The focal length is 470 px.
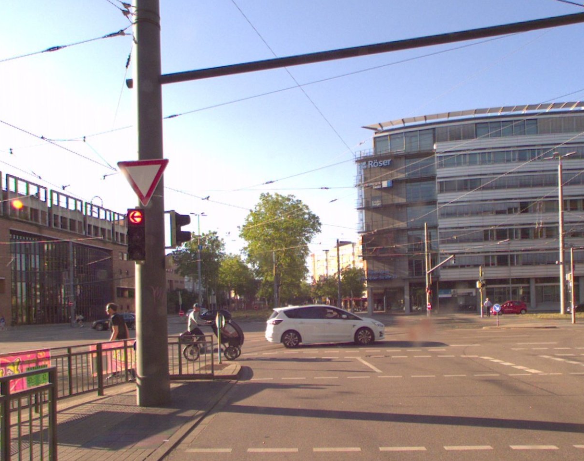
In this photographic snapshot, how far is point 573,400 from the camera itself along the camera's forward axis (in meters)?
6.90

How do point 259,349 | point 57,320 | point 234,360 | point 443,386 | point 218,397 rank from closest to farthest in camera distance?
1. point 218,397
2. point 443,386
3. point 234,360
4. point 259,349
5. point 57,320

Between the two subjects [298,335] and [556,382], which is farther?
[298,335]

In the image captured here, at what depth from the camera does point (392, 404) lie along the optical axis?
6831mm

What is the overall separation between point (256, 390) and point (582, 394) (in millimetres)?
5642

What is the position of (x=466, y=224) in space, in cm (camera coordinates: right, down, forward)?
(2235, -58, 5950)

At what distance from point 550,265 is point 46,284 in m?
66.8

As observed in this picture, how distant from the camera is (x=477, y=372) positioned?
32.4 feet

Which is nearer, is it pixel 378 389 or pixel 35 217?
pixel 378 389

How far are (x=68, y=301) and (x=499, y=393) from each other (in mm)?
62637

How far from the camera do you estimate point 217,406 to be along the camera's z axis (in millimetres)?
7133

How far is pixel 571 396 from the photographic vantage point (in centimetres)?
717

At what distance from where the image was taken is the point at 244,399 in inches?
297

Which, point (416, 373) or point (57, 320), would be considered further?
point (57, 320)

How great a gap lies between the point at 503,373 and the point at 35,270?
67.9 m

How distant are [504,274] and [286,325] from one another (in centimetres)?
4823

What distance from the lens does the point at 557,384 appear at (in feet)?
27.0

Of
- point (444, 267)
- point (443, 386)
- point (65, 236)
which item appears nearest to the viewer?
point (443, 386)

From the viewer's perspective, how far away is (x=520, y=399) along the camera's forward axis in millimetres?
7024

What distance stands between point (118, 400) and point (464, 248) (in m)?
57.2

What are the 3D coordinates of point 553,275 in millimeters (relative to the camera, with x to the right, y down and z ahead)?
(32659, 5553, 56820)

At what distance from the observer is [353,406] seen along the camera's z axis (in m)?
6.79

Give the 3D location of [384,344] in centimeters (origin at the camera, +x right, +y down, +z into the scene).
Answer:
(360, 435, 1748)
